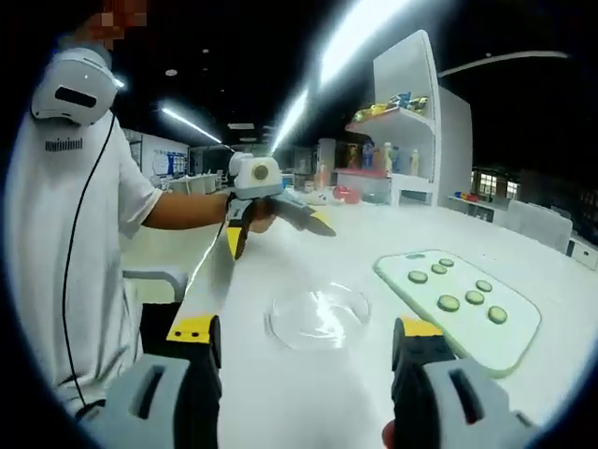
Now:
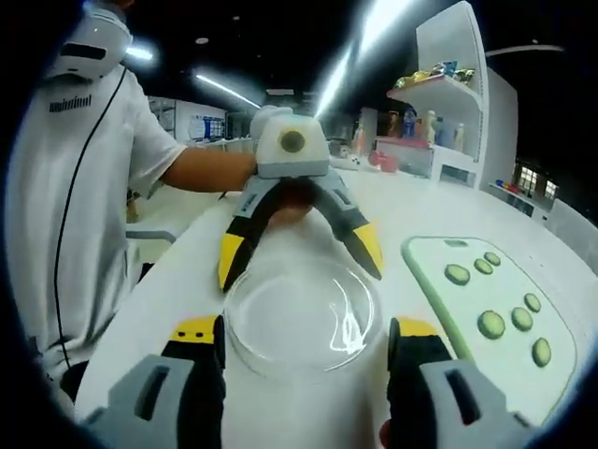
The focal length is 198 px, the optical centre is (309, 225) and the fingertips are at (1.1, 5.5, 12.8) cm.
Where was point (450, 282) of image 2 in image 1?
[412, 282]
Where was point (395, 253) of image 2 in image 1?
[368, 270]
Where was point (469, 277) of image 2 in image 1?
[427, 277]
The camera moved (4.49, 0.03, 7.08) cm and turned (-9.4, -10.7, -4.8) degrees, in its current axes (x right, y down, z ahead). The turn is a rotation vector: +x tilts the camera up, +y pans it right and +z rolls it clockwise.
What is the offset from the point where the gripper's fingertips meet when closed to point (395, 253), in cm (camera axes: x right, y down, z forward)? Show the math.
Same point in image 1: (368, 270)
Lens distortion: too large to triangulate
Estimated depth ~ 21.0 cm
Right of the camera ~ 9.9 cm
Down from the camera ~ 3.3 cm
From the fingertips = (right, down, depth) - fingertips = (9.9, 3.3, 21.0) - (1.1, 5.5, 12.8) = (8.8, -2.2, 8.2) cm
Between the fingers? no
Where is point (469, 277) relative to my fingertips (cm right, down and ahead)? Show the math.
Same point in image 1: (427, 277)
Lens distortion: noticeable, but triangulation still works here
Corrected for the turn = (427, 277) rotated by (9.4, 10.7, 4.8) degrees = (474, 260)
Disparity in y = 260 - 277 = -17 px
Pixels from centre = 260 - 225 = 35 px
Depth = (focal length * move down - pixels from centre * move ahead) / disparity = (198 * 0.03 - 35 * 7.08) / (-17) = (5.94 - 247.8) / (-17) = -241.86 / (-17) = 14.2 cm
Right of the camera ~ 15.8 cm
Down from the camera ~ 5.1 cm
From the fingertips = (right, down, depth) - fingertips = (15.8, 5.1, 14.2) - (1.1, 5.5, 12.8) = (14.7, -0.4, 1.4) cm
Between the fingers? no
